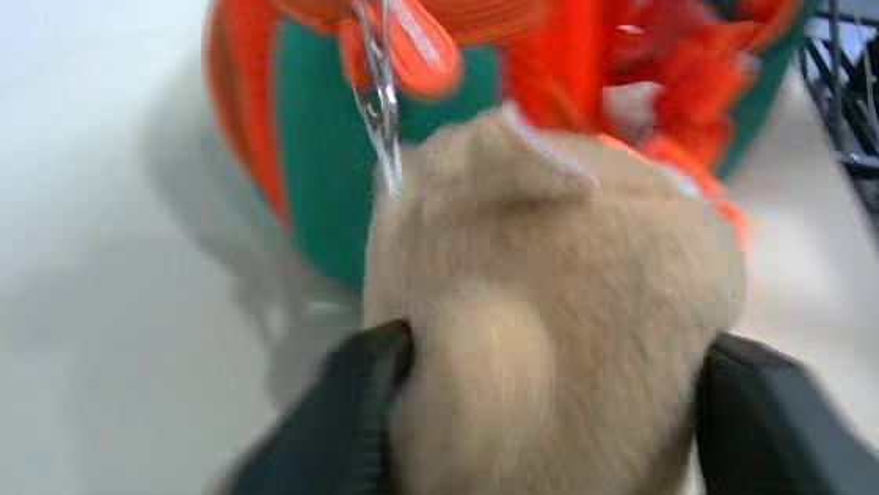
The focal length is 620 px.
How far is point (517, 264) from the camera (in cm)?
8.8
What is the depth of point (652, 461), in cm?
8.5
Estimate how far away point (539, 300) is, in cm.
8.6
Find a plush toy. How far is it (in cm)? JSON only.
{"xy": [562, 282], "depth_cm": 8.6}
